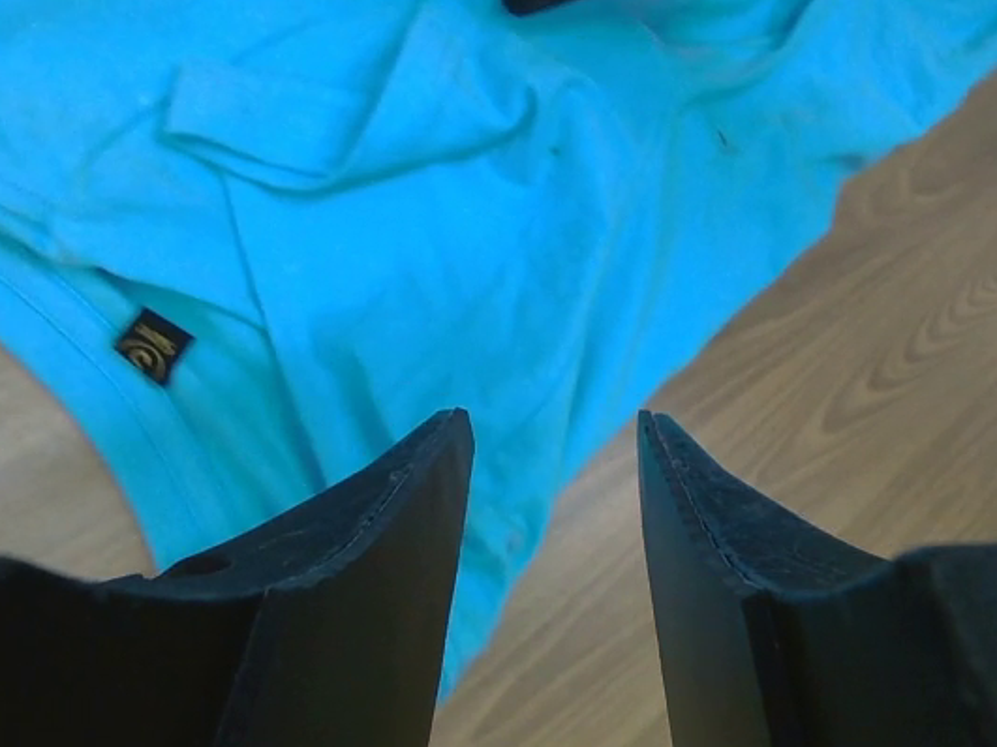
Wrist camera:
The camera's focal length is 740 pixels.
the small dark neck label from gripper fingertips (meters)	0.12
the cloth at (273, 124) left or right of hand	left
